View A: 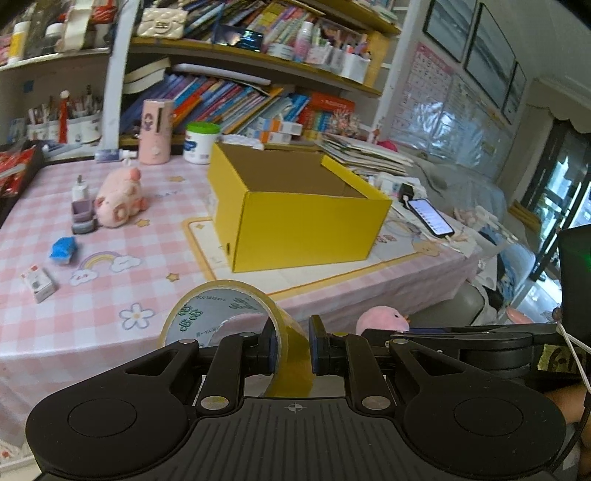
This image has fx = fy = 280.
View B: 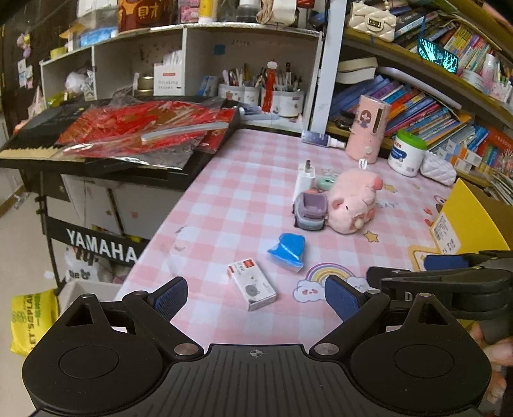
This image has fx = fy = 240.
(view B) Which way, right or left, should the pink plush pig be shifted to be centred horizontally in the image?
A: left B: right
A
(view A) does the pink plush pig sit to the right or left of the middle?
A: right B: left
B
